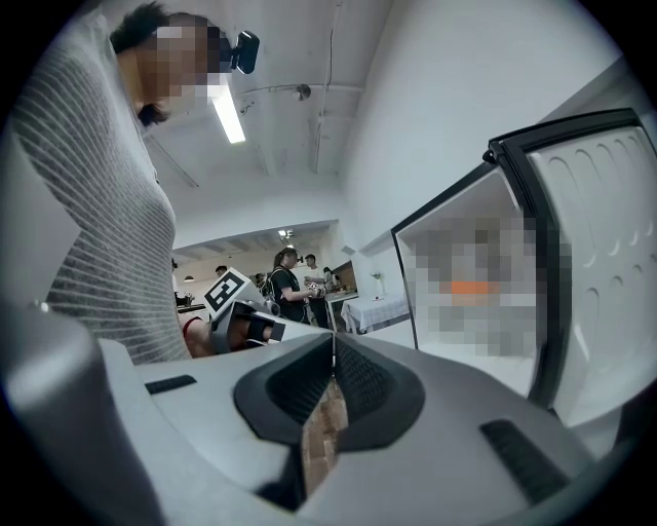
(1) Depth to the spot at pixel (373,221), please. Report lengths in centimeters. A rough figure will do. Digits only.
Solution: 185
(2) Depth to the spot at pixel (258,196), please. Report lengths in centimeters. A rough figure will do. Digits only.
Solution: 241
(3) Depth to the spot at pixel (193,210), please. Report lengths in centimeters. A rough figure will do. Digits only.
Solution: 218
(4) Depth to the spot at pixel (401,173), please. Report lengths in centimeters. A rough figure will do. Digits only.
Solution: 115
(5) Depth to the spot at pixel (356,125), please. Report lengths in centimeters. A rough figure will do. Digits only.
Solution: 162
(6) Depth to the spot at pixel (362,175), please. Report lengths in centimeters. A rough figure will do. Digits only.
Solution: 184
